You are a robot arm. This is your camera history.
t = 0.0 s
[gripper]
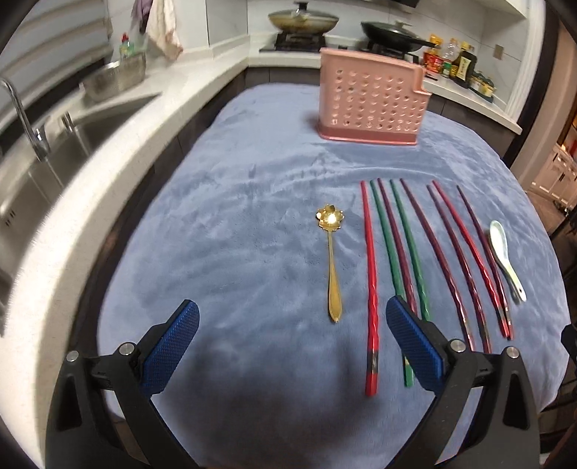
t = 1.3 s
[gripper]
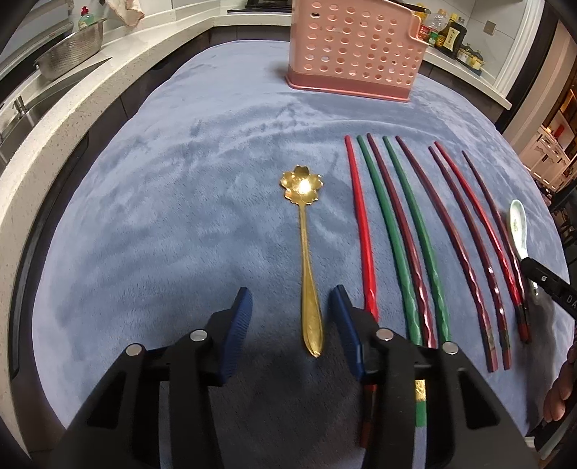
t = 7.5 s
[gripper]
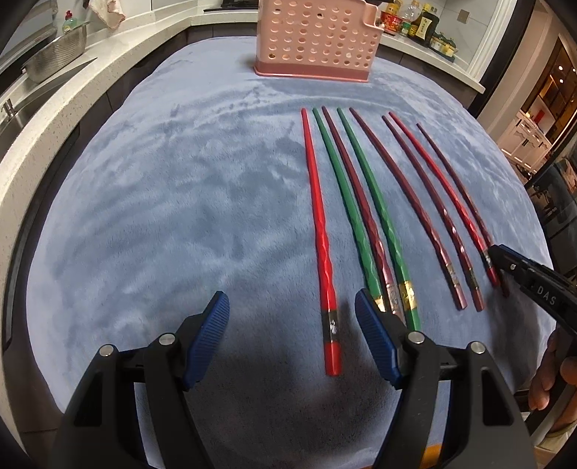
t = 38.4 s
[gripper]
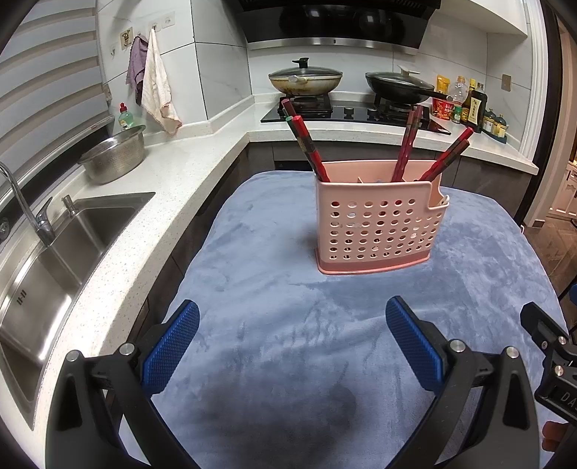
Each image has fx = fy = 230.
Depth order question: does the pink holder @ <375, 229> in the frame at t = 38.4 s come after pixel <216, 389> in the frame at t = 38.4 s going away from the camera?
Yes.
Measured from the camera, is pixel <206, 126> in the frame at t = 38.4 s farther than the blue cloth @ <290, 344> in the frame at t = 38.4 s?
Yes.
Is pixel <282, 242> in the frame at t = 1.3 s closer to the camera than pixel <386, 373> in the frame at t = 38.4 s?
Yes.
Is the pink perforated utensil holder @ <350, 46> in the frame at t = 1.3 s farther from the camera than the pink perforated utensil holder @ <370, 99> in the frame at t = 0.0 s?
No.
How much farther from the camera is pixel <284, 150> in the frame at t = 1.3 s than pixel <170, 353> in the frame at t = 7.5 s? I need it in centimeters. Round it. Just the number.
11
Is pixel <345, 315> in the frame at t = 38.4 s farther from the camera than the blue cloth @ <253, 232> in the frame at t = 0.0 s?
Yes.
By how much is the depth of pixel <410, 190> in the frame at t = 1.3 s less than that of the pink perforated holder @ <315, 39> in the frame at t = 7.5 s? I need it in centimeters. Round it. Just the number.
6
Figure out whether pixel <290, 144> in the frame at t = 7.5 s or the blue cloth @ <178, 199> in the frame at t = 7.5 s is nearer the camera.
blue cloth @ <178, 199> in the frame at t = 7.5 s
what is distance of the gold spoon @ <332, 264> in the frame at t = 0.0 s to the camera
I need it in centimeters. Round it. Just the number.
21
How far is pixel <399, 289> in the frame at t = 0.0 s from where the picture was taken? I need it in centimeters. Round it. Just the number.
19
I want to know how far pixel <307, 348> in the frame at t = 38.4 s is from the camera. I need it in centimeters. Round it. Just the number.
24
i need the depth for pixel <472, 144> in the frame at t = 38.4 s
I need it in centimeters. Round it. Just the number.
63
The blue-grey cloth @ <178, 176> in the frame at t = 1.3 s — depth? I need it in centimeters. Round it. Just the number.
16
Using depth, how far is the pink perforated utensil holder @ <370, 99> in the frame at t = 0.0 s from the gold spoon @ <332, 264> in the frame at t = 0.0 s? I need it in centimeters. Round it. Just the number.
26
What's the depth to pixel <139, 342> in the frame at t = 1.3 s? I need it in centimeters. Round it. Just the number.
10
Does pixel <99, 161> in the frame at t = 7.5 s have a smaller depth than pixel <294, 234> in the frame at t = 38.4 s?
Yes.
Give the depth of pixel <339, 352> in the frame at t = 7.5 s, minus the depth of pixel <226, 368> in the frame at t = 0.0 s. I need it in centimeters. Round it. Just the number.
-4
